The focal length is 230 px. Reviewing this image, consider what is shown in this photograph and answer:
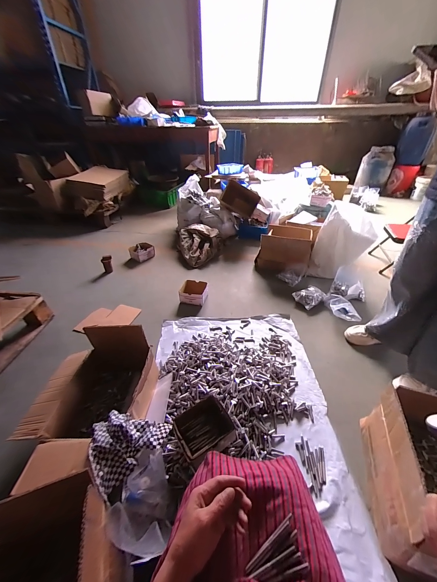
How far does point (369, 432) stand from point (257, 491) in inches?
21.80

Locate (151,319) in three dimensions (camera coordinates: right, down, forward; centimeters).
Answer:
(-44.5, 19.3, 153.5)

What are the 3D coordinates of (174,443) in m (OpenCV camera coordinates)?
(-0.145, 0.504, 0.757)

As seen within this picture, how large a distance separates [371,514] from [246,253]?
1795mm

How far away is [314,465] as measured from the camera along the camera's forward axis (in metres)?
0.744

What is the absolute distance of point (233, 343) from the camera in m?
1.175

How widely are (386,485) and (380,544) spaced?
0.477ft

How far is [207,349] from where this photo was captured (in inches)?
41.31

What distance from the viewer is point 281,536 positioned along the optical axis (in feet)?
1.195

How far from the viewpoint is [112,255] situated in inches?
72.71

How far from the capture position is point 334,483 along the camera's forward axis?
2.303 ft

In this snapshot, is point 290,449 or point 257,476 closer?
point 257,476

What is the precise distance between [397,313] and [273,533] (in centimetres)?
93.1

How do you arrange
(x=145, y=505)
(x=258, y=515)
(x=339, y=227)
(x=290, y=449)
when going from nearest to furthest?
(x=258, y=515) → (x=145, y=505) → (x=290, y=449) → (x=339, y=227)

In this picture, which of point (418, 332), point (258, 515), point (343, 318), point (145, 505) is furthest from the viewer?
point (343, 318)

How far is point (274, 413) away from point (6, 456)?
0.843 m

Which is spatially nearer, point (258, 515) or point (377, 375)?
point (258, 515)

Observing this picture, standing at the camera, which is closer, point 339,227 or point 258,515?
point 258,515

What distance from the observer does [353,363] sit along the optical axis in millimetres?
1094

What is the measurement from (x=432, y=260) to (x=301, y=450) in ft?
2.533

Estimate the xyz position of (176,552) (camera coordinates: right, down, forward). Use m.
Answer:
(-0.057, 0.359, 0.316)

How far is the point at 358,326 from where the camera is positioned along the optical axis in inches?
47.96

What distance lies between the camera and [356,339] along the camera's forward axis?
1.173 metres
